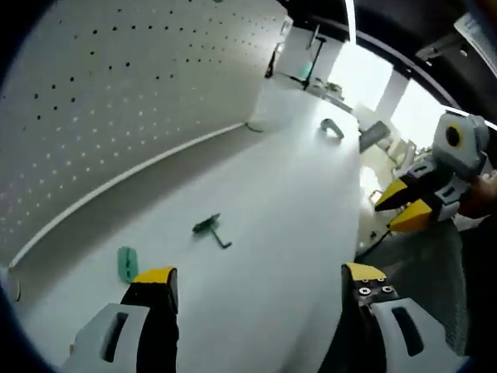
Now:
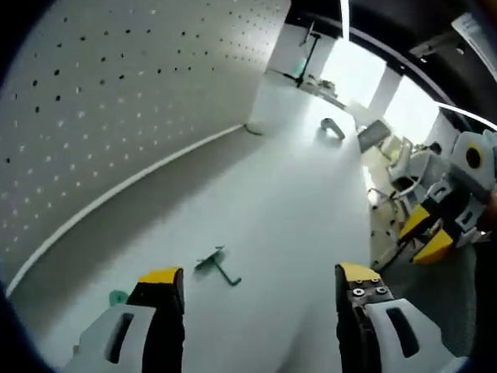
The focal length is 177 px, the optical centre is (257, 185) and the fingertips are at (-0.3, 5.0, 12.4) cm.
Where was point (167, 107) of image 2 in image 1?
[167, 106]
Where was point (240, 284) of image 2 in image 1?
[231, 249]
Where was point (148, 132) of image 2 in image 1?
[149, 128]
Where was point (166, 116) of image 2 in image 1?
[165, 115]
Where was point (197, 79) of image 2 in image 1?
[199, 80]
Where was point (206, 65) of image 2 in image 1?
[208, 66]
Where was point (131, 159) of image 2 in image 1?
[134, 151]
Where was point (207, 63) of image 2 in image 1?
[209, 65]
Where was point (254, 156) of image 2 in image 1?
[254, 150]
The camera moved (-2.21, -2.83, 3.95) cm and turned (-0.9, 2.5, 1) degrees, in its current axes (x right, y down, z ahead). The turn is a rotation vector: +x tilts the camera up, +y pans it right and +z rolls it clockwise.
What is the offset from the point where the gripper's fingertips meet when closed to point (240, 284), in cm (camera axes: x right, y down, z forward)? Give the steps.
Same point in image 1: (231, 249)
Lens distortion: too large to triangulate
Depth by eye ~ 16.8 cm
Right of the camera ~ -1.9 cm
Down from the camera ~ 10.6 cm
Offset = (right, down, depth) - fingertips = (-1.9, 10.6, 16.8) - (-0.3, 5.0, 12.4) = (-1.6, 5.6, 4.4) cm
If I closed now, would that point be between the fingertips? no
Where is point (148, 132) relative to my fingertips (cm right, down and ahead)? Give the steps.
Same point in image 1: (149, 128)
Lens distortion: too large to triangulate
Depth by eye ~ 20.0 cm
Right of the camera ~ -14.8 cm
Down from the camera ~ -7.2 cm
Offset = (right, down, depth) - fingertips = (-14.8, -7.2, 20.0) - (-0.3, 5.0, 12.4) = (-14.5, -12.2, 7.6) cm
If I closed now, would that point be between the fingertips? no
